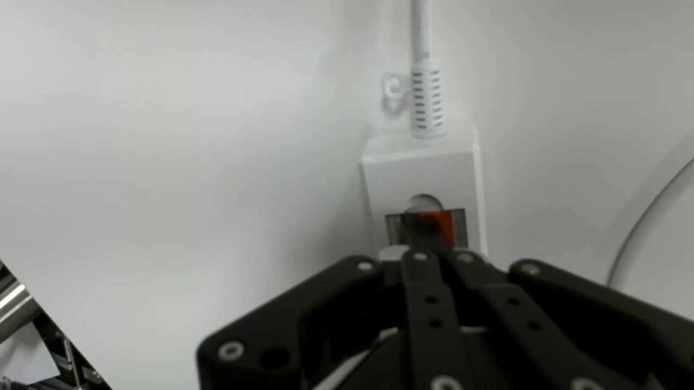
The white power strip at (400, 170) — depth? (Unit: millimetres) 169 mm
